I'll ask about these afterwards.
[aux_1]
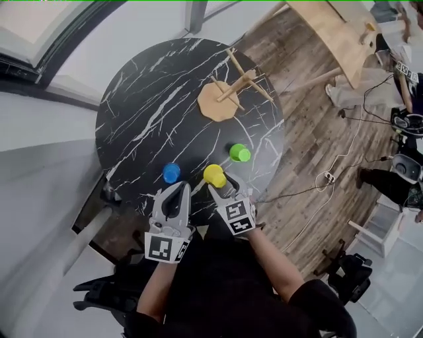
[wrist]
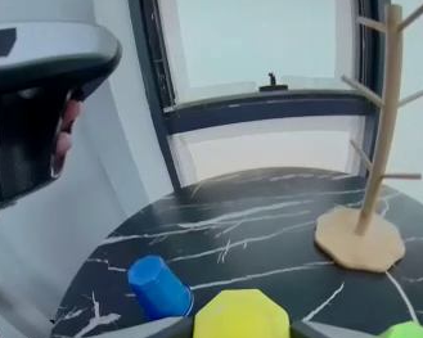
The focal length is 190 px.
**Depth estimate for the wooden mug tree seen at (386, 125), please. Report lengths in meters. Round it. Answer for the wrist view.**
Approximately 0.19m

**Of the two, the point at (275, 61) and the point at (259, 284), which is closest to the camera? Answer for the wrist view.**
The point at (259, 284)

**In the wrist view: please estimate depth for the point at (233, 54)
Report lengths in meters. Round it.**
Approximately 0.76m

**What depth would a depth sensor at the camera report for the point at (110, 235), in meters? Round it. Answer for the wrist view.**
Approximately 0.44m

